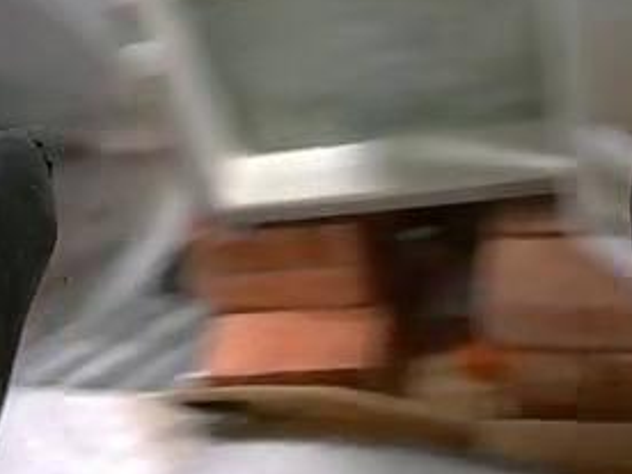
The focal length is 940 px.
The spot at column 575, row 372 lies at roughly 34.7 inches from the camera.
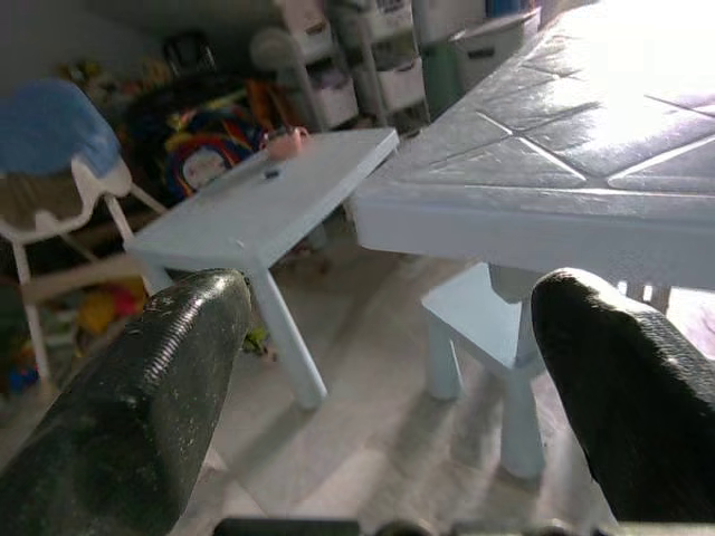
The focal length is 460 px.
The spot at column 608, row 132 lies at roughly 13.5 inches from the camera.
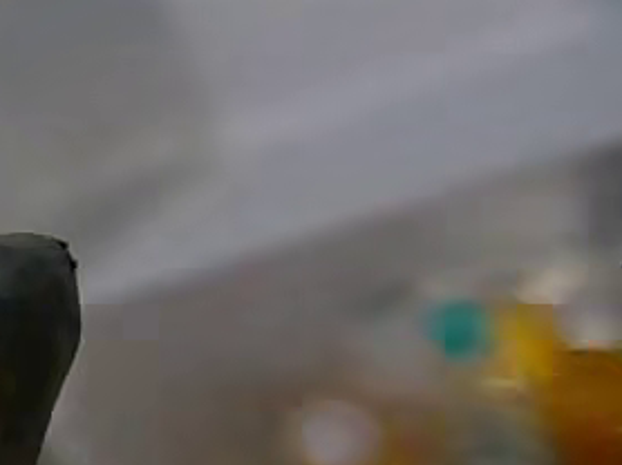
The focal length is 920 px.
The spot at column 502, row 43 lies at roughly 14.9 inches from the camera.
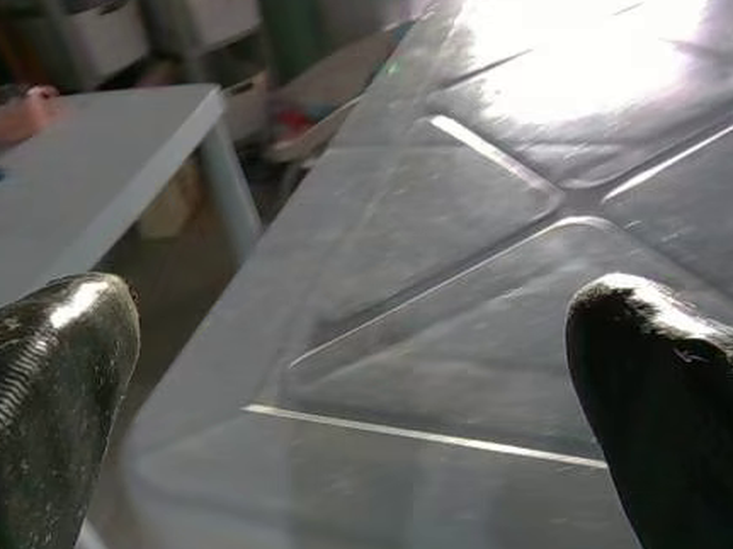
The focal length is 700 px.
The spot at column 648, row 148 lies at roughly 9.7 inches from the camera.
